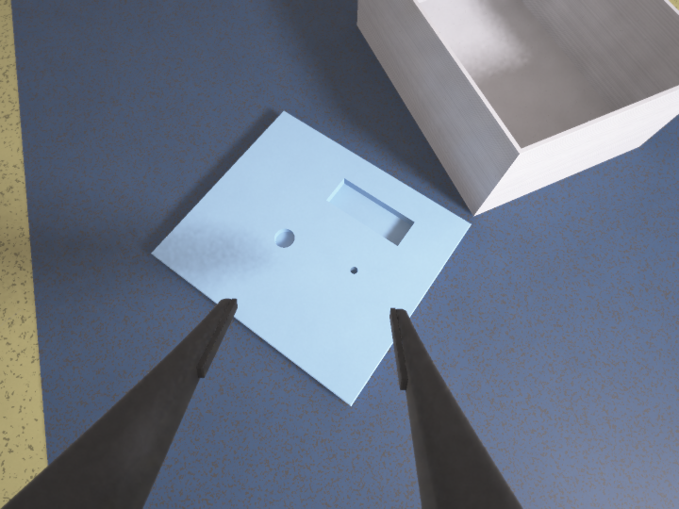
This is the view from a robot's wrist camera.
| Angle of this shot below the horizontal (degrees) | 70 |
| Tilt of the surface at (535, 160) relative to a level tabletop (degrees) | 90 |
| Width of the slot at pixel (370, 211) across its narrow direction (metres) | 0.02 |
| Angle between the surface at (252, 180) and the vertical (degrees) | 90 |
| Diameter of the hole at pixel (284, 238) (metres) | 0.01 |
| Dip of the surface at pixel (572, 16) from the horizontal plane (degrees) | 90 |
